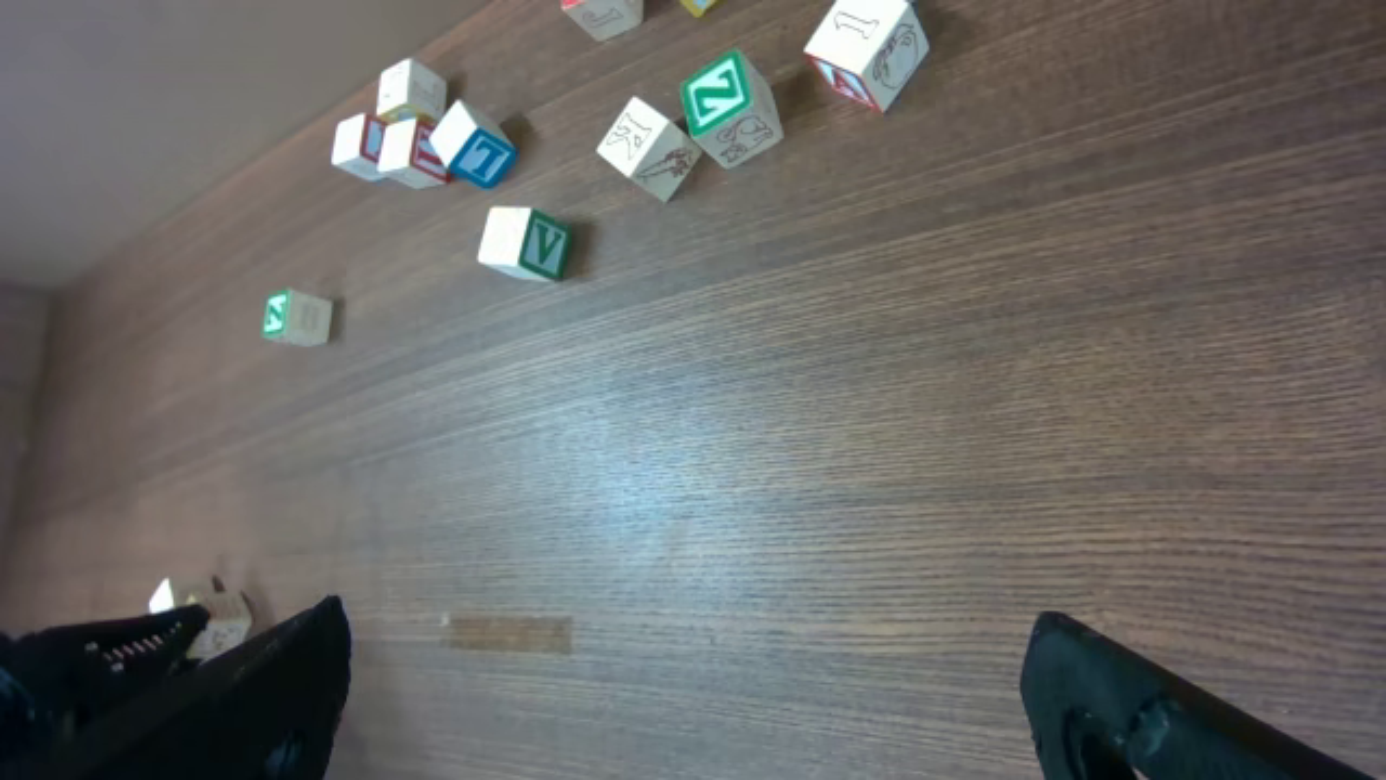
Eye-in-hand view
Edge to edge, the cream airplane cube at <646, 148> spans 1.6in.
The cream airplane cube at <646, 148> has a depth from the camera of 12.0in.
